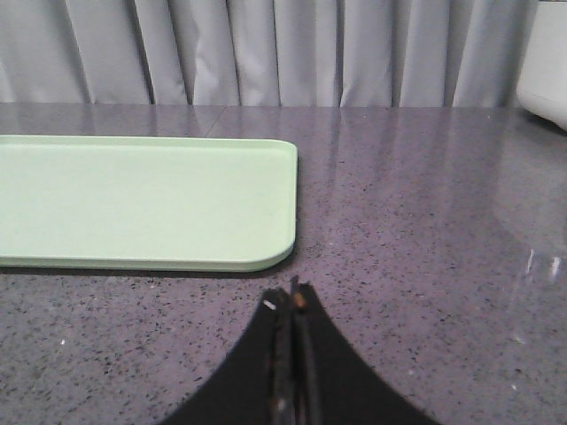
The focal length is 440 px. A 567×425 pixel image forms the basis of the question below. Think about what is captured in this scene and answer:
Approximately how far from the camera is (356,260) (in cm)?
29.7

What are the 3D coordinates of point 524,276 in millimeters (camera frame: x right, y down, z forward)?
(155, 47, 280)

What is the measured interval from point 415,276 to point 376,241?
4.8 centimetres

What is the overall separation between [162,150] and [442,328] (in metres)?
0.374

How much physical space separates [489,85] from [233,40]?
16.38 inches

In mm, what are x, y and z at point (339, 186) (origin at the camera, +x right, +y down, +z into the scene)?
(56, -15, 415)

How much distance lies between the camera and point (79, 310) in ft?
0.823

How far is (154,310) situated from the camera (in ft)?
0.820

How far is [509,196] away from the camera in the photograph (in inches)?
15.52

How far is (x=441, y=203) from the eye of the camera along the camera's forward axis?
381 mm

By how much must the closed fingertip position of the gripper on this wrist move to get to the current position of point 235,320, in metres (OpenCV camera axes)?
(-0.028, 0.033, 0.125)

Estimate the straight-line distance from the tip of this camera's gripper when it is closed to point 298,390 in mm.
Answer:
28

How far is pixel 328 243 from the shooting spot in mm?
317

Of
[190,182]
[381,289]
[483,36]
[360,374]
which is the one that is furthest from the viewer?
[483,36]

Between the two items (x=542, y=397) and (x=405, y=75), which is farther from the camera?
(x=405, y=75)

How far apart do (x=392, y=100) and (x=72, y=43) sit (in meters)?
0.535

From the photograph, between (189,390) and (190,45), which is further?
(190,45)

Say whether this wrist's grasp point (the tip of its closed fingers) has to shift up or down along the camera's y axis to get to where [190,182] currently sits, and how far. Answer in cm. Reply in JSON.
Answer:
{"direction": "up", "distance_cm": 5.1}

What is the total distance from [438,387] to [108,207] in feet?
0.939

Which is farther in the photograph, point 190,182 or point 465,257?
point 190,182

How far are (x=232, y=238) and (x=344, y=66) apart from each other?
466mm

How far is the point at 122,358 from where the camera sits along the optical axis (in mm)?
217

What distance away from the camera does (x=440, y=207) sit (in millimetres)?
372

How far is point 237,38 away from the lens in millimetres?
697

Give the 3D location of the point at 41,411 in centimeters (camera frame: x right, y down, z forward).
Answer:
(-10.3, 9.0, 18.9)

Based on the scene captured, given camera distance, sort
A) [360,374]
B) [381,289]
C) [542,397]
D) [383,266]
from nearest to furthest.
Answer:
[360,374] → [542,397] → [381,289] → [383,266]

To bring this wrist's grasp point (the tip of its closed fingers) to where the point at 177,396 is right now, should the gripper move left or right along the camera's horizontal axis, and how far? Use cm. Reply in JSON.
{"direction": "left", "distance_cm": 4.9}
